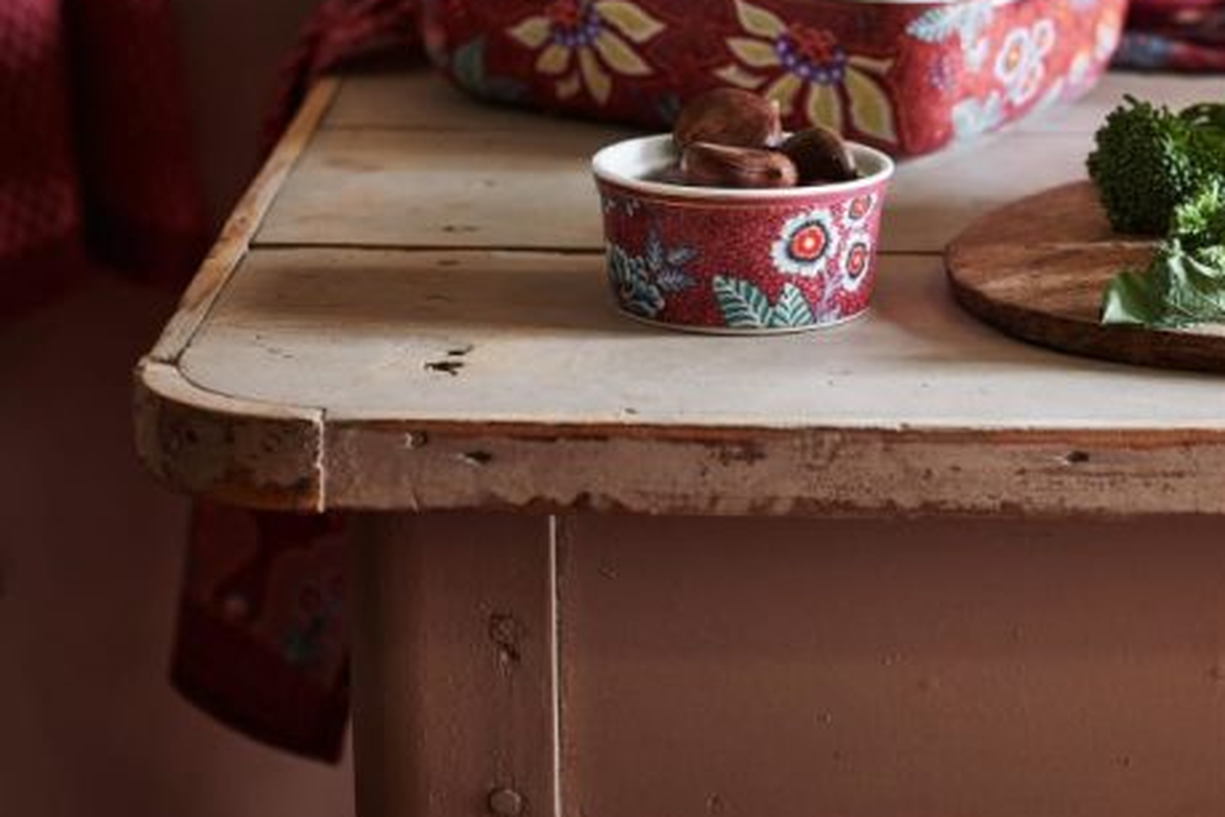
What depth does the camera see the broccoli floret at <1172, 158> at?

1.41 m

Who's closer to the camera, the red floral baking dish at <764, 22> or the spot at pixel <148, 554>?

The red floral baking dish at <764, 22>

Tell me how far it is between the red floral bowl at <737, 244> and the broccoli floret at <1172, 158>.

0.16 m

